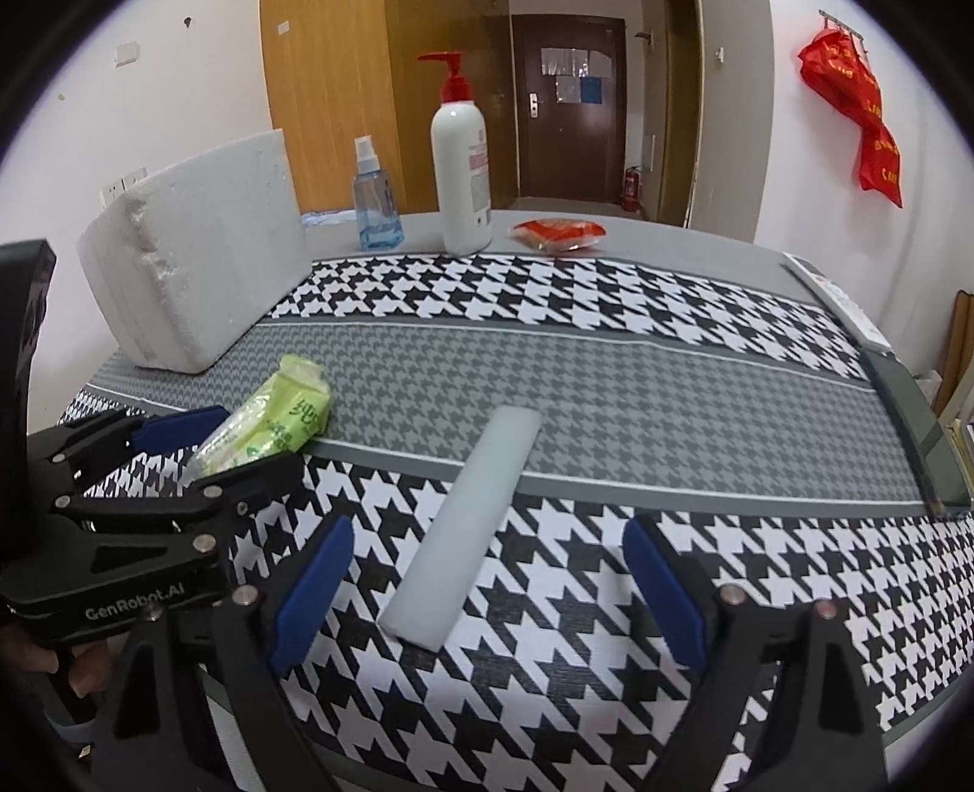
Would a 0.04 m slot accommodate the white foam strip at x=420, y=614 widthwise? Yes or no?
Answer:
yes
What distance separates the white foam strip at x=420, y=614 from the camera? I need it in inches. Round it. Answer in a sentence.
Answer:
In camera coordinates, the white foam strip at x=420, y=614 has a depth of 4 in.
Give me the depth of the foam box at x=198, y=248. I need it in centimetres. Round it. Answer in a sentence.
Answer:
The camera sees the foam box at x=198, y=248 at a depth of 19 cm.
